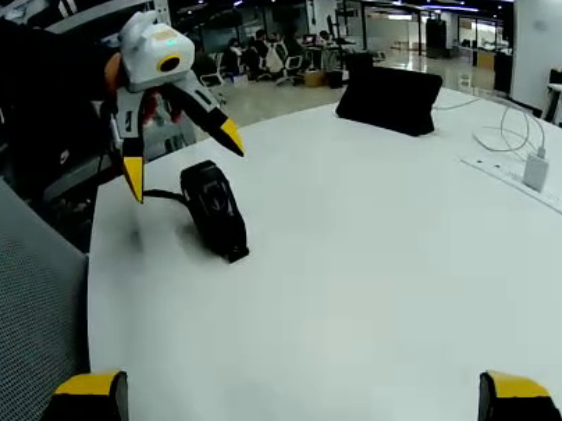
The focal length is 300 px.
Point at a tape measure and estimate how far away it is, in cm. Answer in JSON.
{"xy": [214, 210], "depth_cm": 28.4}
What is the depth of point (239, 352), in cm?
22.1
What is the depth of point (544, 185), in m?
0.35
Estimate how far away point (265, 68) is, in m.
4.67
